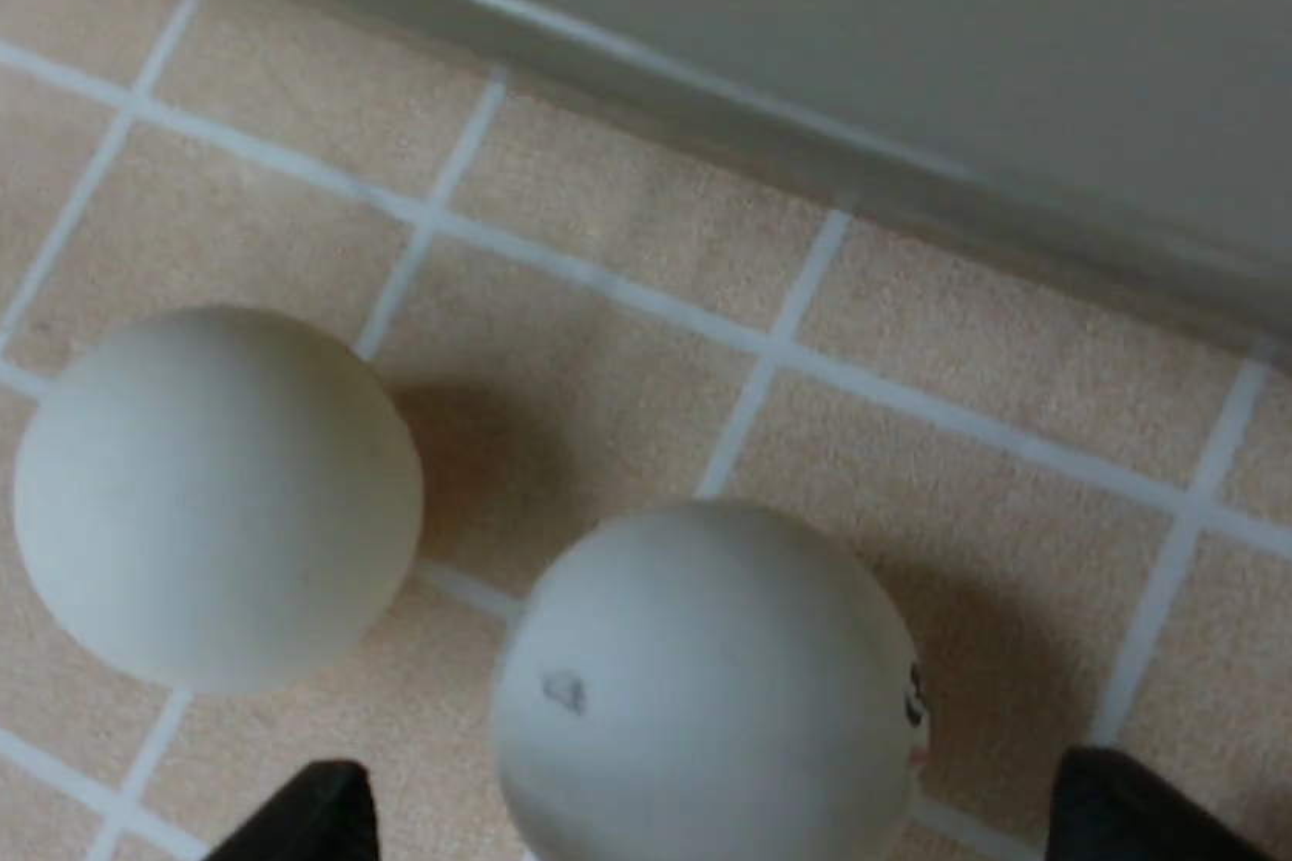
1. In the real world, how wide is the plain ball at pixel <215, 497>? Report lengths in centimetres. No need to be exact. Number only.
4
2. distance from camera to the marked ball at pixel <709, 715>? Report lengths in centimetres. No need to be exact. Number only.
11
3. Quick one: depth of the plain ball at pixel <215, 497>? Report lengths in centimetres. No need to be exact. Number only.
13
